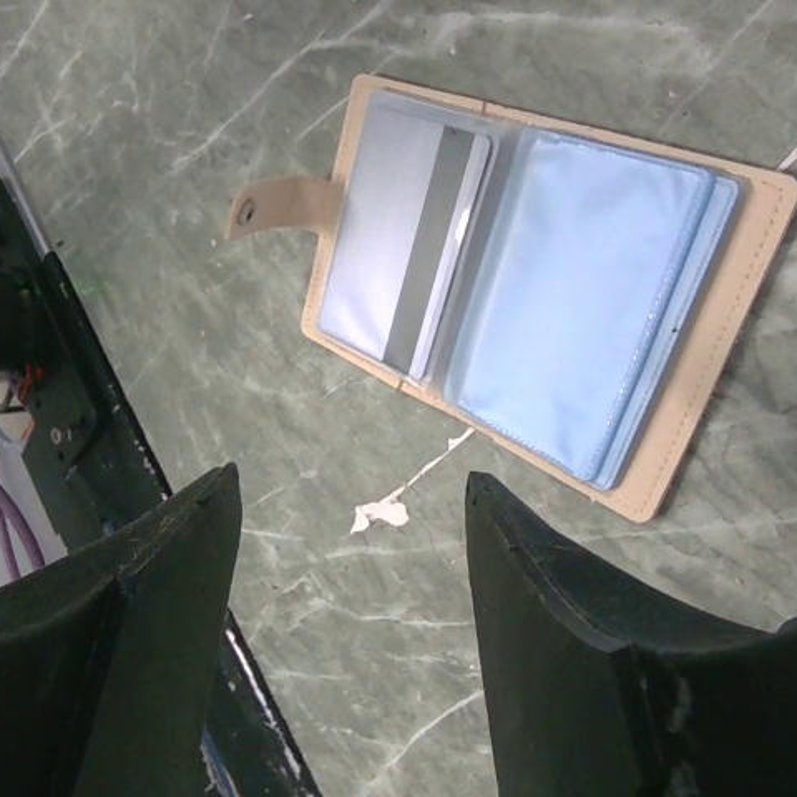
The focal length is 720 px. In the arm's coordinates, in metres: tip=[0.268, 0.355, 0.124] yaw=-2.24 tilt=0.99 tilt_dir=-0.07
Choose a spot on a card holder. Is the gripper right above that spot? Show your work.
Card holder: at (547, 249)
Where the gripper would land: (571, 429)
Offset right in the picture: about -0.010 m
Offset up in the picture: about 0.056 m
Picture right, in the arm's axes = (cos(yaw), sin(yaw)) = (cos(-2.24), sin(-2.24)) = (-0.620, -0.784)
Picture up, in the arm's axes = (-sin(yaw), cos(yaw)) = (0.784, -0.620)
Move = offset right * picture right + offset up * picture up = -0.010 * (-0.620, -0.784) + 0.056 * (0.784, -0.620) = (0.050, -0.027) m
New position = tip + move = (0.268, 0.355) + (0.050, -0.027) = (0.318, 0.328) m
Length of the move = sqrt(0.050^2 + (-0.027)^2) = 0.057 m
Lined up (within 0.02 m)? 0.057 >= 0.02, so no
